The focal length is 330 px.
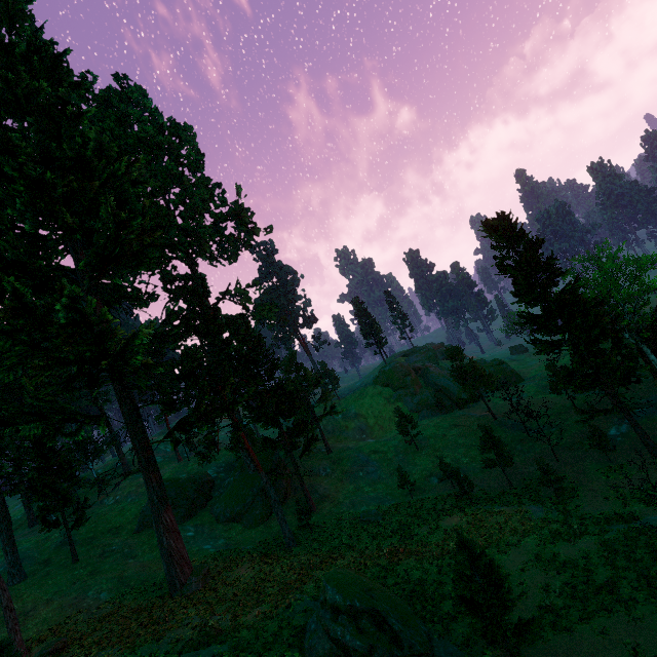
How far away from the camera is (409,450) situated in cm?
4462

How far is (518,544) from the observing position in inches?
903

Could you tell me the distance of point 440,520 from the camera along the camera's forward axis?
1115 inches

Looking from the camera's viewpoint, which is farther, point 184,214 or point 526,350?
point 526,350

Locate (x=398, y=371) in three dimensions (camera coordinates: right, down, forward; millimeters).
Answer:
(12730, 7712, 59469)

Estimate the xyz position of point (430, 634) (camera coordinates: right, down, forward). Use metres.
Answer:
(5.49, 16.47, 17.66)

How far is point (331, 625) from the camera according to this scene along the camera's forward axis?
1588cm

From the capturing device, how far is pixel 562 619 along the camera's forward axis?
16.9m

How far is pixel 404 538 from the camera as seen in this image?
2741 cm

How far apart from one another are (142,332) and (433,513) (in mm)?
28973

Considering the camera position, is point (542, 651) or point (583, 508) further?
point (583, 508)

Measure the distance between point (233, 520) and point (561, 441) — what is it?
3747 cm

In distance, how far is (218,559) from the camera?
3042 centimetres

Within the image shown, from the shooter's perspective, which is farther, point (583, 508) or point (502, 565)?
point (583, 508)

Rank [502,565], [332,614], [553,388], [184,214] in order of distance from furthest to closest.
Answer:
[553,388], [184,214], [502,565], [332,614]

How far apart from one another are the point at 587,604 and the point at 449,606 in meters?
7.10

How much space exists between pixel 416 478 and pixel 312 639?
84.0 feet

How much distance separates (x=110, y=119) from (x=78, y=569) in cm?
5167

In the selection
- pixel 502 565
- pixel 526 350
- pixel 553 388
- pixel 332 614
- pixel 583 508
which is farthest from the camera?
pixel 526 350

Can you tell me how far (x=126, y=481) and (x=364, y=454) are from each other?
1512 inches

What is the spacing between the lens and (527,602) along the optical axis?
18719mm

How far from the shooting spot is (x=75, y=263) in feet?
105

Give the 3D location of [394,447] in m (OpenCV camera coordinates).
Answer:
(9.33, 16.70, 46.28)
